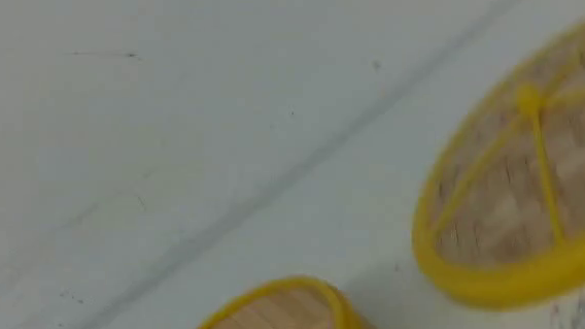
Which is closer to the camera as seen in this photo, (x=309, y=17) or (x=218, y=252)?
(x=309, y=17)

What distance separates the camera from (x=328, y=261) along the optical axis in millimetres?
685

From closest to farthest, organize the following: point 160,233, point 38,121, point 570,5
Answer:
point 570,5, point 38,121, point 160,233

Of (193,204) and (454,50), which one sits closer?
(454,50)

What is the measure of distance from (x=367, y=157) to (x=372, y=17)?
0.399 ft

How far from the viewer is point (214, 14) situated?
0.805 meters

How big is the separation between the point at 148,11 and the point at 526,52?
31.5 cm

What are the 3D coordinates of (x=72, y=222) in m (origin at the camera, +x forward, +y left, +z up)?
(0.914, 0.213, -0.056)

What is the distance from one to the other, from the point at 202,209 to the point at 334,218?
20.6cm

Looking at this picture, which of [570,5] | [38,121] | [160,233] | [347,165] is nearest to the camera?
[570,5]

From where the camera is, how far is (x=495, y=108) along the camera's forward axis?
0.582 metres

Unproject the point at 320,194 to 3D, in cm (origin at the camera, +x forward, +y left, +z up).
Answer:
(78.9, -2.4, -2.5)

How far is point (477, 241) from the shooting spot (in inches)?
20.19

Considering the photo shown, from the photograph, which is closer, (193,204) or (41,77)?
(41,77)

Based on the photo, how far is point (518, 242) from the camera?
48.5 centimetres

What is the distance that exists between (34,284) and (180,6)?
1.108ft

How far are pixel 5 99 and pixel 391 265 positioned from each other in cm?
41.3

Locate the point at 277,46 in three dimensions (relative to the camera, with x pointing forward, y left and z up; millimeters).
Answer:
(819, 13, 100)

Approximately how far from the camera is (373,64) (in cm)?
82.3

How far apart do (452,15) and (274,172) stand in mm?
216

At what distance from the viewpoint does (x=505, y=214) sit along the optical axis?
19.83 inches

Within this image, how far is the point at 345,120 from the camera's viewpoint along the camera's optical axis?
848 millimetres

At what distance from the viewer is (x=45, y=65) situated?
2.718 feet
